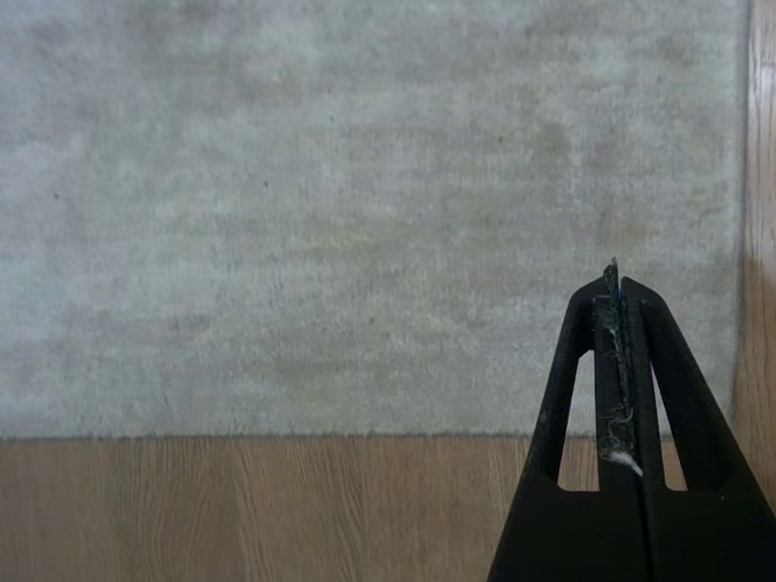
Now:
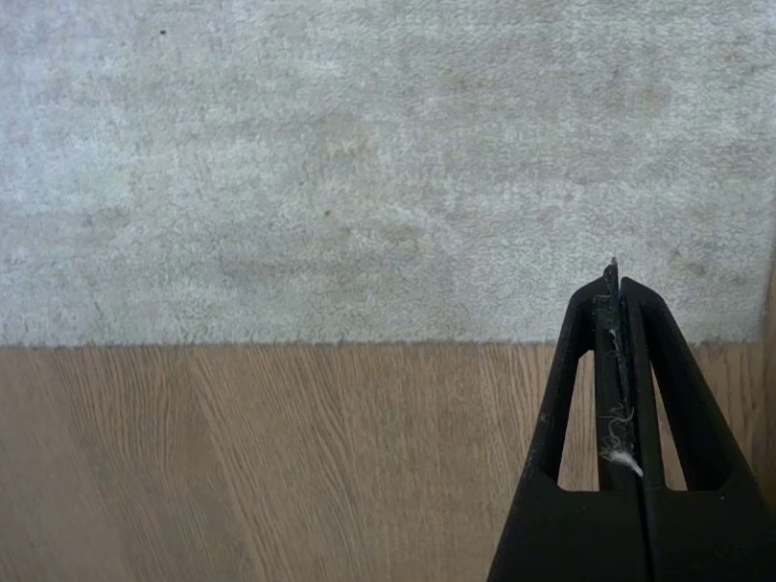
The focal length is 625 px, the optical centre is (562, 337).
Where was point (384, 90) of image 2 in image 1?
[427, 226]
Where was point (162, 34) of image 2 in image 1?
[265, 185]
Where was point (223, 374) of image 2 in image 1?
[261, 464]
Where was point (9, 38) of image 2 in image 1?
[151, 189]
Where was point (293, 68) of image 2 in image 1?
[360, 210]
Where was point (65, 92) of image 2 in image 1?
[182, 226]
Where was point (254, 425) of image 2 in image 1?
[281, 515]
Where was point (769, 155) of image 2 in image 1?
[725, 275]
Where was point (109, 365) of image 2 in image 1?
[162, 456]
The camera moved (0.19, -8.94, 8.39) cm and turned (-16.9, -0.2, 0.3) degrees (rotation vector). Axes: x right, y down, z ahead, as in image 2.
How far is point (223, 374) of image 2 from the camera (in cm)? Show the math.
Same point in image 1: (261, 464)
Lens distortion: small
Without the rotation = (261, 464) rotated by (16.9, 0.2, -0.3) degrees = (269, 279)
Shift in y = 279 - 374 = -95 px
Pixels from centre = 279 - 337 = -58 px
Depth = (focal length * move down - pixels from centre * move ahead) / shift = (625 * (-8.94) - (-58) * 8.39) / (-95) = (-5587.5 - (-486.62)) / (-95) = -5100.88 / (-95) = 53.7 cm
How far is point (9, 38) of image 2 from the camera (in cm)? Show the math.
Same point in image 1: (151, 189)
Lens distortion: small
Without the rotation = (151, 189) rotated by (16.9, 0.2, -0.3) degrees = (102, -24)
Shift in x = 102 - 9 = 93 px
Pixels from centre = 102 - 562 = -460 px
Depth = (focal length * move right - pixels from centre * move ahead) / shift = (625 * 0.19 - (-460) * 8.39) / 93 = (118.75 - (-3859.4)) / 93 = 3978.15 / 93 = 42.8 cm
